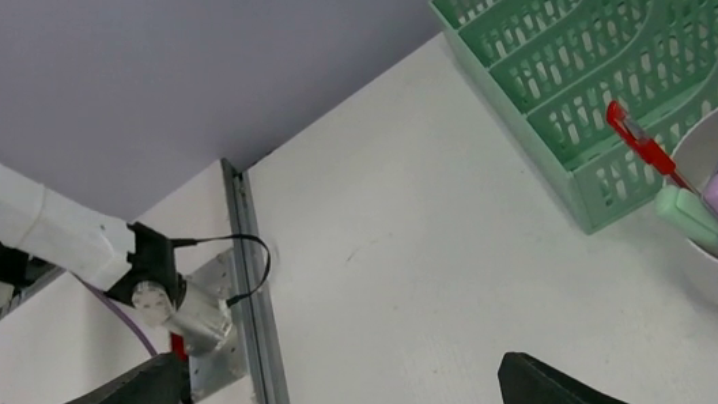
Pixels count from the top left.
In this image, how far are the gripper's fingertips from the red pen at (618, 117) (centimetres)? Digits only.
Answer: 28.9
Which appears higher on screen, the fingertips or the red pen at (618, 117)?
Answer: the red pen at (618, 117)
